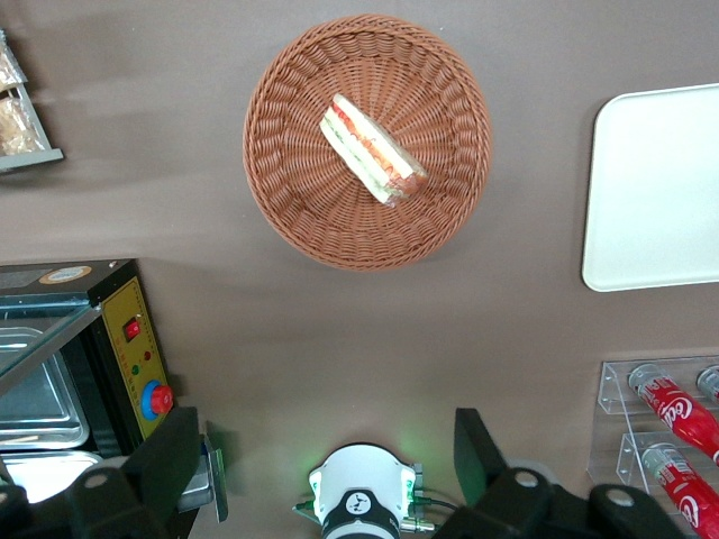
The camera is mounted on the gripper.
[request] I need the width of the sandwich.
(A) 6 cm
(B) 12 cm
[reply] A
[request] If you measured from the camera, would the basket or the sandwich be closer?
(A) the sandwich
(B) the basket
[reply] A
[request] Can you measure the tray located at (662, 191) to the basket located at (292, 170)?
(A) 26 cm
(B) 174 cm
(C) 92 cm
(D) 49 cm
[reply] D
